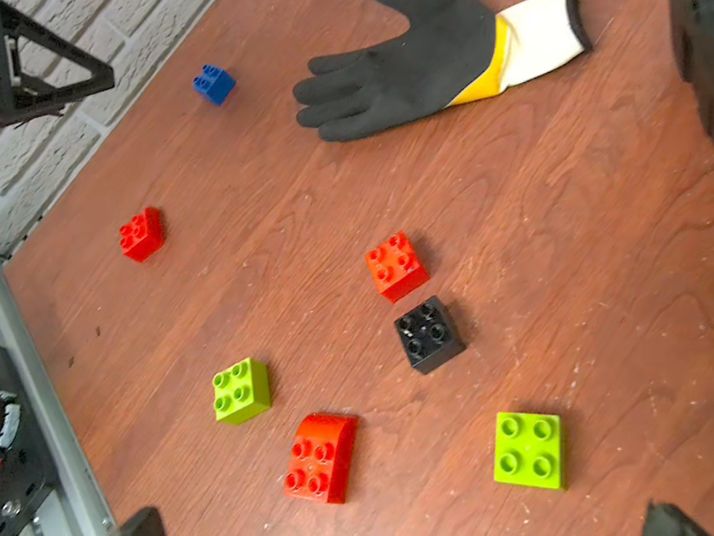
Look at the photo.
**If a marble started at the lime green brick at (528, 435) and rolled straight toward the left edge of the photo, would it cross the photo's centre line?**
yes

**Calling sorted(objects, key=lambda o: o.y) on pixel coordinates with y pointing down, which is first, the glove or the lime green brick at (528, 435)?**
the glove

